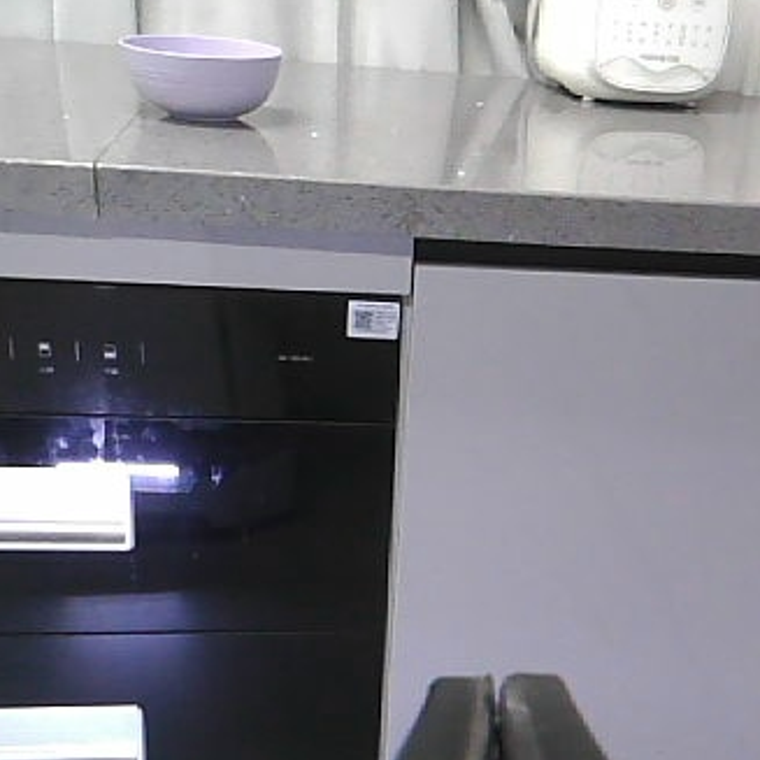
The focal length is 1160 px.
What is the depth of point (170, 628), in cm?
101.9
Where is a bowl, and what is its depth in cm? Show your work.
Position in the image: (194, 77)
Opposite edges: (133, 77), (275, 77)
Size in the image = 275 − 133 = 142 px
True size ≈ 11.4 cm
Depth = focal length × true size ÷ size in the image = 1160 × 11.4 ÷ 142 = 93.1 cm
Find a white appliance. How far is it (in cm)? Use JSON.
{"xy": [628, 26], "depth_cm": 121.5}
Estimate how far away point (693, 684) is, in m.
1.12
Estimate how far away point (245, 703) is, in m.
1.07
